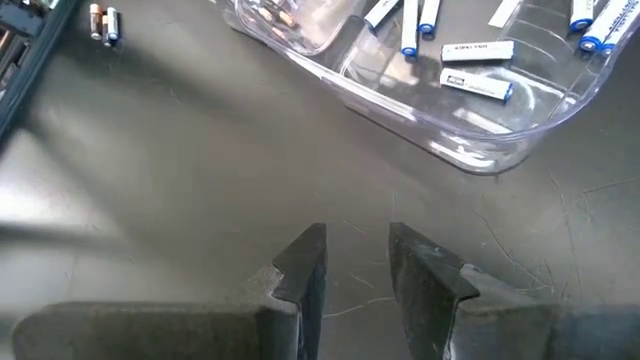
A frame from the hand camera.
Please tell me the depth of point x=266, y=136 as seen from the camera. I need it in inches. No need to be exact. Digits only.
11

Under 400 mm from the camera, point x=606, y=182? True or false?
true

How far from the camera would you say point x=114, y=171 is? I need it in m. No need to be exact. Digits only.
0.37

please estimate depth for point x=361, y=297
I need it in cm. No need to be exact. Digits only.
22

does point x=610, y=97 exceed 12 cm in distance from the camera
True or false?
true

